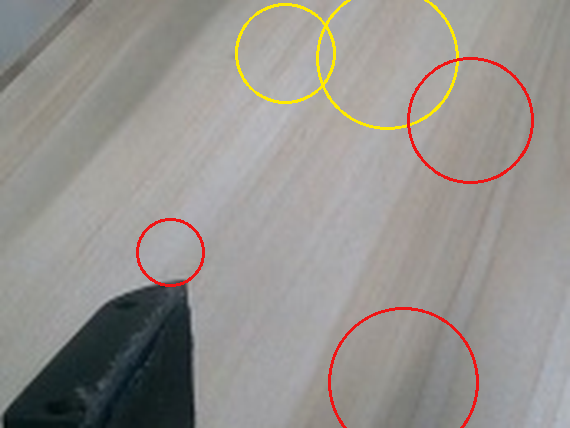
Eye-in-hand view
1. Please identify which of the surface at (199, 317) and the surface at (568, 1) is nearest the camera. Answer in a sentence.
In the depth comparison of the surface at (199, 317) and the surface at (568, 1), the closer one is the surface at (199, 317).
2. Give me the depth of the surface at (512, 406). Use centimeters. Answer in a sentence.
The surface at (512, 406) lies at roughly 14.6cm from the camera.
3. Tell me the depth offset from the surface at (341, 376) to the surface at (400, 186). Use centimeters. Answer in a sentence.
The distance from the camera to the surface at (400, 186) exceeds that to the surface at (341, 376) by 2.8cm.
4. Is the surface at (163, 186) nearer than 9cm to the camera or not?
No
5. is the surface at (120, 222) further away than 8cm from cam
Yes
